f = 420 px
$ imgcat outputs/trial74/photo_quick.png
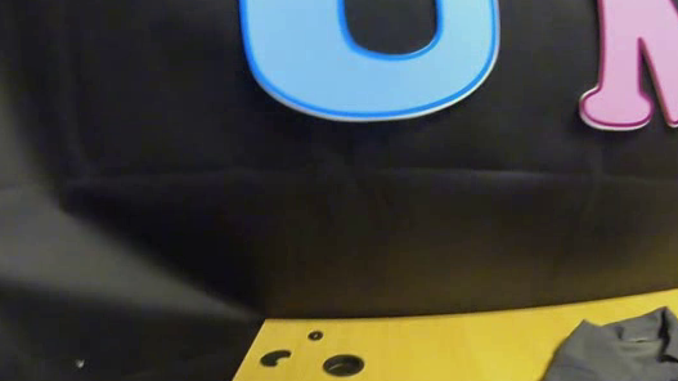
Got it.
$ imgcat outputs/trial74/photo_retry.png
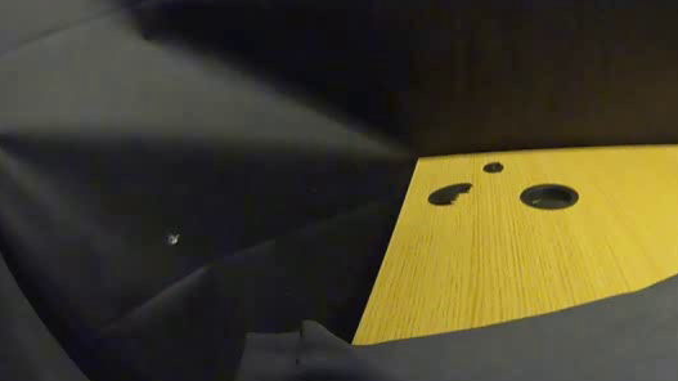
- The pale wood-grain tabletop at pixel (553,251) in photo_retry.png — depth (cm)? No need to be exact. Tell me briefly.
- 25 cm or so.
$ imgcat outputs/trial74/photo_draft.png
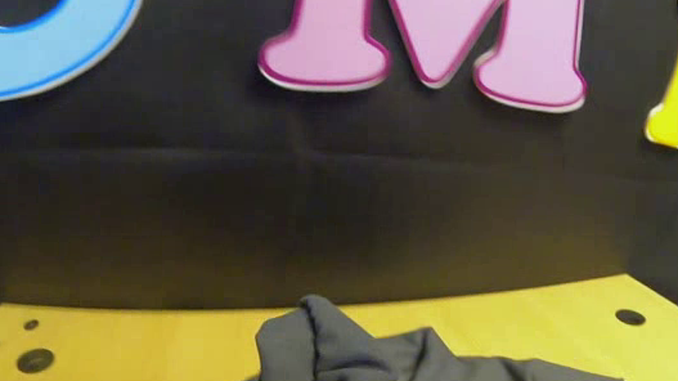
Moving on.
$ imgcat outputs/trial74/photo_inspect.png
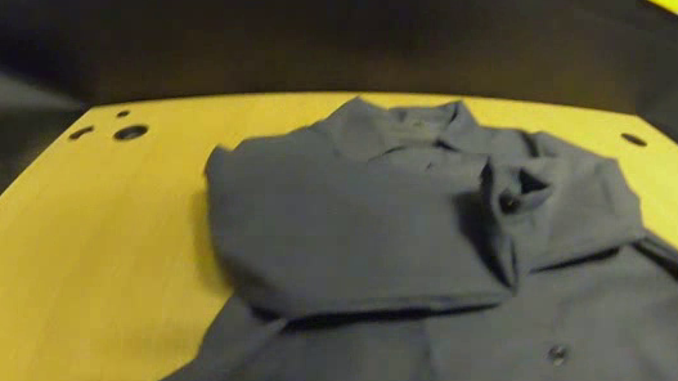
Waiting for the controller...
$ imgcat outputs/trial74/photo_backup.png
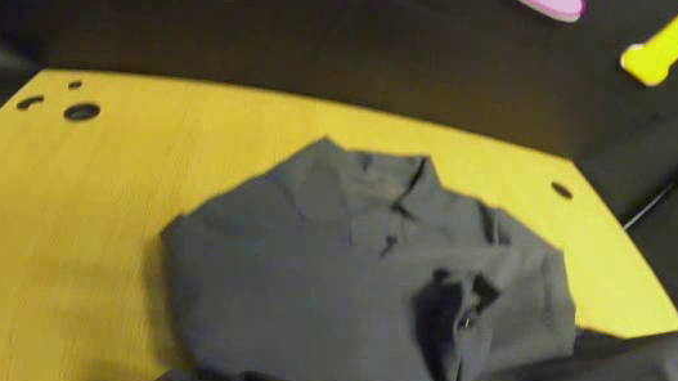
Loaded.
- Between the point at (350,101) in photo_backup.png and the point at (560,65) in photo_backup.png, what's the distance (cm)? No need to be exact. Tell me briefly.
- I get 34 cm.
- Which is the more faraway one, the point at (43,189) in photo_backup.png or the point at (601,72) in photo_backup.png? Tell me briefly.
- Looks like the point at (601,72) in photo_backup.png.
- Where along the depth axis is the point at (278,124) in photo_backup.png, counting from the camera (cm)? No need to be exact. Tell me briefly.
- Maybe 60 cm.
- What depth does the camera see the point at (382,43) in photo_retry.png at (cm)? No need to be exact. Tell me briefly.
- About 36 cm from the camera.
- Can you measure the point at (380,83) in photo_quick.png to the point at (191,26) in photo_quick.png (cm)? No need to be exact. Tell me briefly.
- Roughly 23 cm.
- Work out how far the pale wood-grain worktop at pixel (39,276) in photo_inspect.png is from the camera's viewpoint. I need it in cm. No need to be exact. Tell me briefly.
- 28 cm from the camera.
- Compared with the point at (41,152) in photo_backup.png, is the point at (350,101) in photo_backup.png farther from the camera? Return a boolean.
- true
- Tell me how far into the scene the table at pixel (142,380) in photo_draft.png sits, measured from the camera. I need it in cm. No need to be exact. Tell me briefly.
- The table at pixel (142,380) in photo_draft.png sits about 36 cm away.
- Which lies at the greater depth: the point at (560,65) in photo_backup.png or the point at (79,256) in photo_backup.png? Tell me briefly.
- That would be the point at (560,65) in photo_backup.png.
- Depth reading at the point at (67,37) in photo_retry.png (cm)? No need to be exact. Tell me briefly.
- Estimated at 34 cm.
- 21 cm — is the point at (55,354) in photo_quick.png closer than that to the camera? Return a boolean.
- false
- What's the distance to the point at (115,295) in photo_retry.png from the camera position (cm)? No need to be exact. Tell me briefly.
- Roughly 37 cm from the viewpoint.
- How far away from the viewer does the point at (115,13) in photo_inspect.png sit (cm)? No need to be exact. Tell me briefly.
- Close to 48 cm.
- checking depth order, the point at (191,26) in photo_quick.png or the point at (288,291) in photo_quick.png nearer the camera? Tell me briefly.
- It looks like the point at (191,26) in photo_quick.png is nearer.
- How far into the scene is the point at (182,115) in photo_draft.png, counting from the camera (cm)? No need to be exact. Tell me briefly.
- Around 36 cm.
